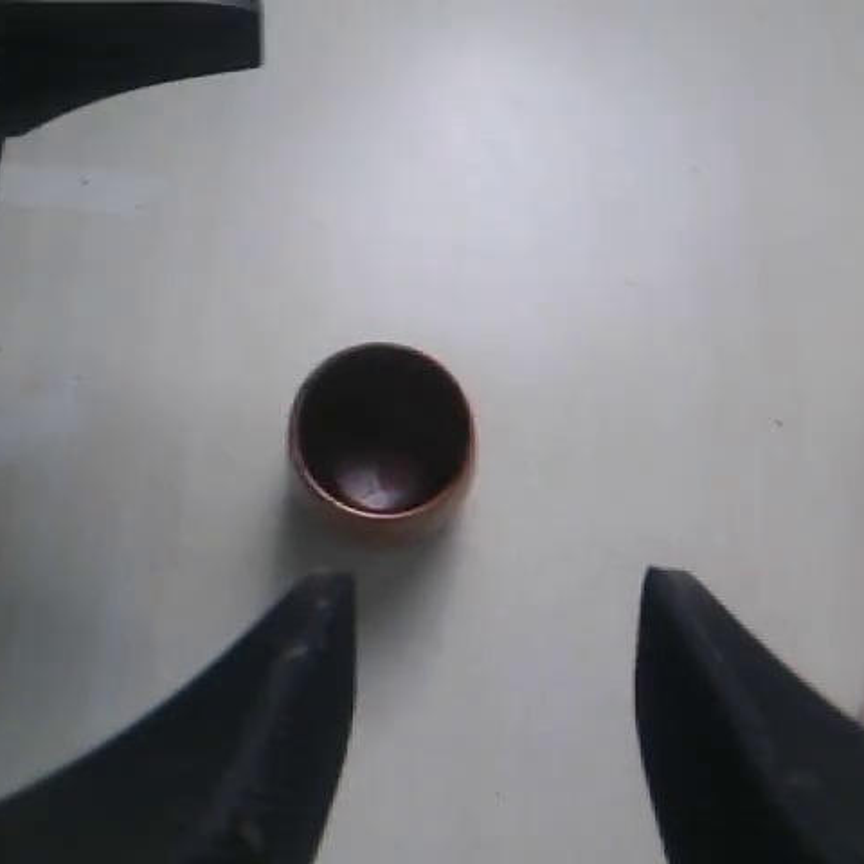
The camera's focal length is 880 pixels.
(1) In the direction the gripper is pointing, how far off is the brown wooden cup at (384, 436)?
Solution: about 25.1 centimeters
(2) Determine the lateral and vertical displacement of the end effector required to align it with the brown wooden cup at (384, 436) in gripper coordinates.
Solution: 4.9 centimeters to the left, 7.9 centimeters down
